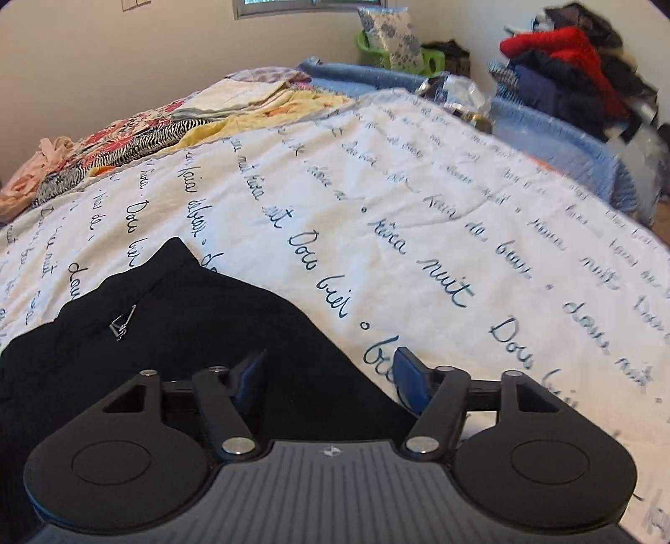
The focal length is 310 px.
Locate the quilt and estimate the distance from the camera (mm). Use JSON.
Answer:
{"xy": [418, 217], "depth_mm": 264}

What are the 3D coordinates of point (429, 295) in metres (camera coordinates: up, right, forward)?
(-0.010, 0.063, 0.202)

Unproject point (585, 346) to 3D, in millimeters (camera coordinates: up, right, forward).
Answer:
(-45, 170, 159)

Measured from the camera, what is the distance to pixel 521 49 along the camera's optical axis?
109.4 centimetres

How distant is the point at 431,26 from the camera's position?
1779 mm

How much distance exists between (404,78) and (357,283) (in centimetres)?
95.0

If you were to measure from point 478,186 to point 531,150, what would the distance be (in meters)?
0.366

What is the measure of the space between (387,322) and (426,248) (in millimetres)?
78

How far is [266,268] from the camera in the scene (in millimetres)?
227

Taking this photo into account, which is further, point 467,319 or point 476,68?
point 476,68

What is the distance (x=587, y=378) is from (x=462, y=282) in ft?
0.370

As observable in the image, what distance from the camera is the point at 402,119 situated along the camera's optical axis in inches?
18.03

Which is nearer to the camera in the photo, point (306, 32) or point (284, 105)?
point (284, 105)

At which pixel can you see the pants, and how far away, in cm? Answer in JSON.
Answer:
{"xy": [189, 335], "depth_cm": 15.3}

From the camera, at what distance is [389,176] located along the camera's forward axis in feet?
1.048

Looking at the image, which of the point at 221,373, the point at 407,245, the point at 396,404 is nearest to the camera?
the point at 221,373

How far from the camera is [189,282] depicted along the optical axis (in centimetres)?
20.0

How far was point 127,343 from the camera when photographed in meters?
0.155

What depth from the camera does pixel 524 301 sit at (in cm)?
19.1
